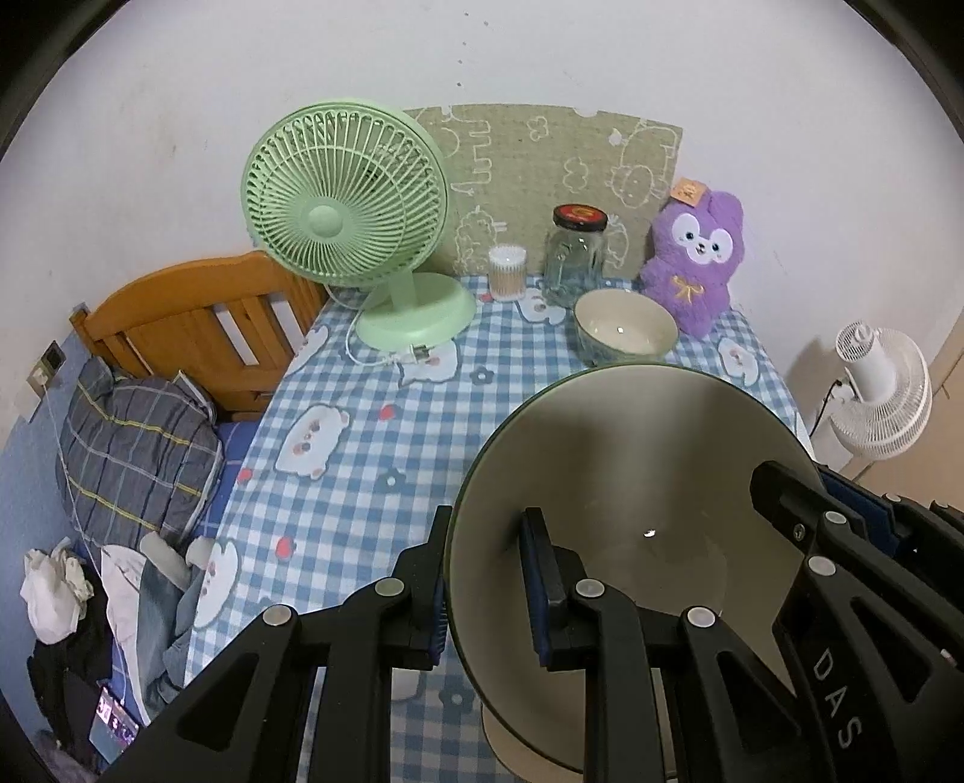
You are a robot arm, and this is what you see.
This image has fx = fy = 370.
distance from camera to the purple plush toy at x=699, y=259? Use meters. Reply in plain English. The range from the camera to the purple plush toy at x=699, y=259 is 0.405 meters.
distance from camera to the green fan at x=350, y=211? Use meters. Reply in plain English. The range from the camera to the green fan at x=350, y=211 is 0.272 meters.
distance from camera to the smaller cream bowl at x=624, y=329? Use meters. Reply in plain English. The range from the camera to the smaller cream bowl at x=624, y=329 is 0.434 meters.
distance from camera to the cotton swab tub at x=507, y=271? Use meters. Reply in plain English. The range from the camera to the cotton swab tub at x=507, y=271 is 0.482 meters.
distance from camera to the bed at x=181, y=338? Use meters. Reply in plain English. The range from the camera to the bed at x=181, y=338 is 0.642 meters.
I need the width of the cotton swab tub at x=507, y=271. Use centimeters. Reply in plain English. The estimated width of the cotton swab tub at x=507, y=271 is 5.4 centimeters.
